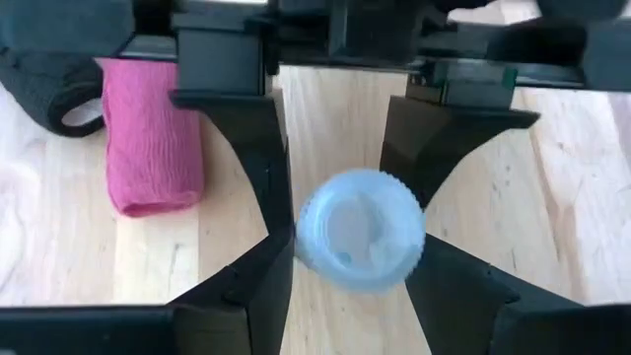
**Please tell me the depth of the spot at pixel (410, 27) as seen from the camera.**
Close to 7.4 cm.

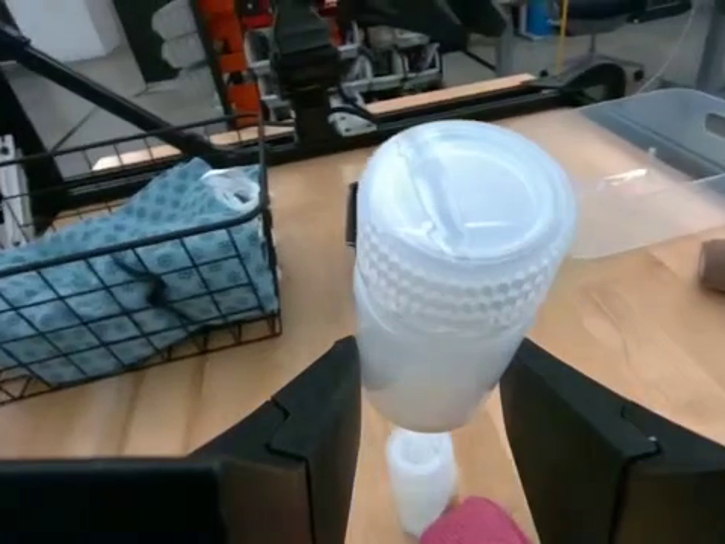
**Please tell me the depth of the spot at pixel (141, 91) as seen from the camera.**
Close to 392.5 cm.

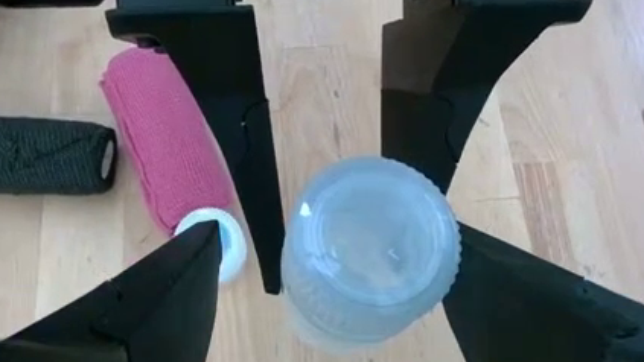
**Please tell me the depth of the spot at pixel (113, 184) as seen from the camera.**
Close to 27.3 cm.

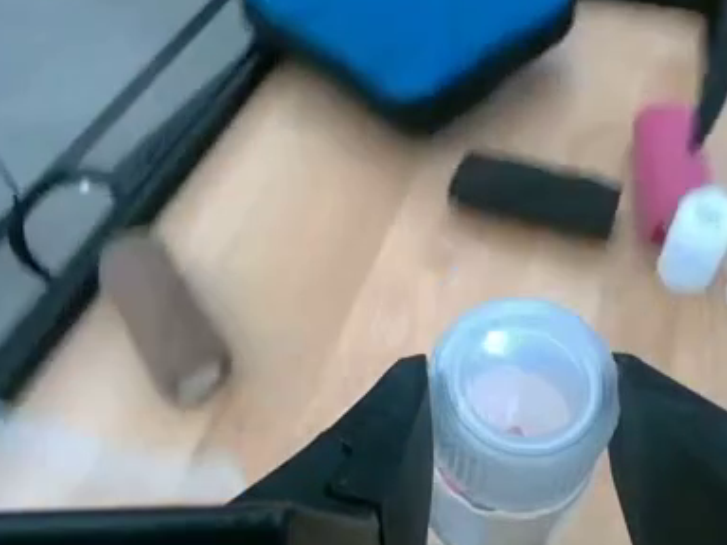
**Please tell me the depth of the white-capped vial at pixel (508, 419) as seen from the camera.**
Close to 9.3 cm.

